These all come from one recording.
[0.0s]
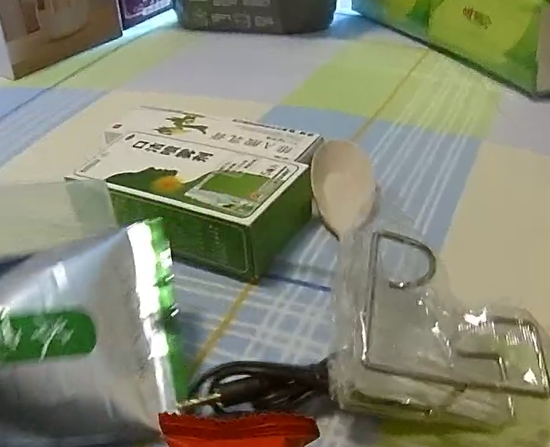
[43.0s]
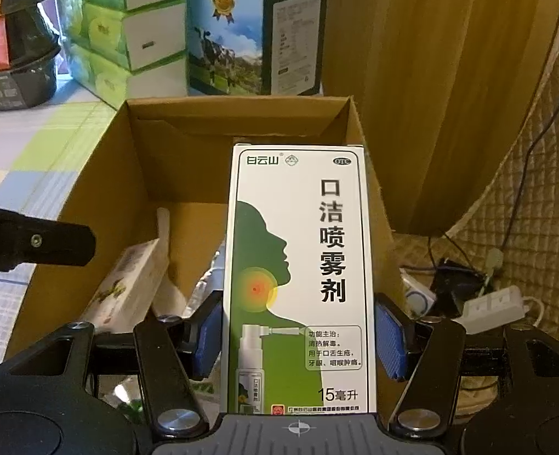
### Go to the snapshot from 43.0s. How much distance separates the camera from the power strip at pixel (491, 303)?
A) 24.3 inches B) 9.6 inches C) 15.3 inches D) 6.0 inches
A

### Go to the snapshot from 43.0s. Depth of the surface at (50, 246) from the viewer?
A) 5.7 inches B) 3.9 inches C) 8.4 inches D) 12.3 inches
A

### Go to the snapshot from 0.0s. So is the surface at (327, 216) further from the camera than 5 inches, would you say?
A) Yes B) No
A

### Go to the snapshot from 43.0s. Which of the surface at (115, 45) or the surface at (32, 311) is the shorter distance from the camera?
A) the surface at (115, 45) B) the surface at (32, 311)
B

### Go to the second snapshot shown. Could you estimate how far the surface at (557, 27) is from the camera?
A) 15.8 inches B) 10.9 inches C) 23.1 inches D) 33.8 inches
C

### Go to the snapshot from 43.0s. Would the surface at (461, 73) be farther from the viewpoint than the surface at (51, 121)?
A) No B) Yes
B

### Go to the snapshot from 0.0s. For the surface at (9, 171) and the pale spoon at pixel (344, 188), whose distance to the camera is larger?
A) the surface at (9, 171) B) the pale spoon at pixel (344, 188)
A

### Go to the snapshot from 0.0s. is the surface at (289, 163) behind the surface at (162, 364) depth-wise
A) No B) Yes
B

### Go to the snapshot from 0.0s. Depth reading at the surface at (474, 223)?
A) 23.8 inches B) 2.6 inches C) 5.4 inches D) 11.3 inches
D

